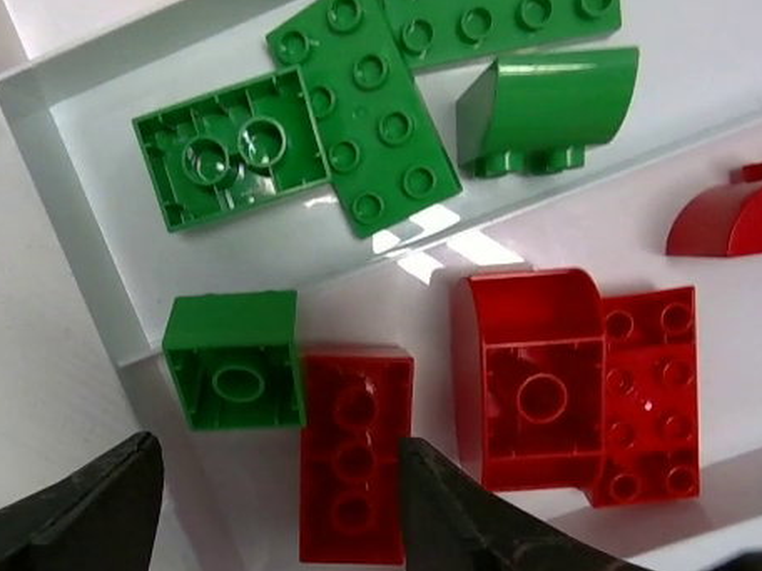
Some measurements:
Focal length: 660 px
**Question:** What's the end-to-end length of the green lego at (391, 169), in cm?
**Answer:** Around 6.2 cm, longest side.

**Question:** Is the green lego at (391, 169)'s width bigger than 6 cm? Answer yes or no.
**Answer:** no

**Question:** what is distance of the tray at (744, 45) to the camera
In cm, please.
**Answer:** Looks like 18.7 cm.

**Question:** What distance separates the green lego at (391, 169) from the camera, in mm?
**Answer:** Close to 182 mm.

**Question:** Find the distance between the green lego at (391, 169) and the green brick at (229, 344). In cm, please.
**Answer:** They're about 7.2 cm apart.

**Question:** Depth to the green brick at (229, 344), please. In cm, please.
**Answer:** The camera is 15.2 cm from the green brick at (229, 344).

